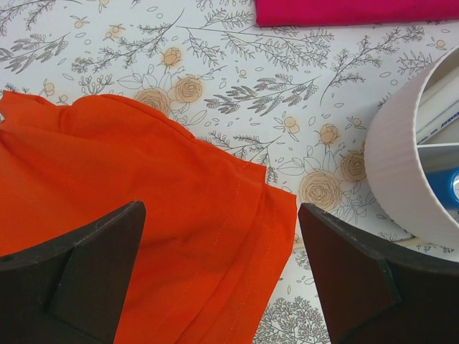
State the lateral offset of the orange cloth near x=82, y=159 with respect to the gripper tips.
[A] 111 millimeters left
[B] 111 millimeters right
A
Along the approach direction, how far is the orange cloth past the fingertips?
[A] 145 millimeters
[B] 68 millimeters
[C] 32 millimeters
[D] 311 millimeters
B
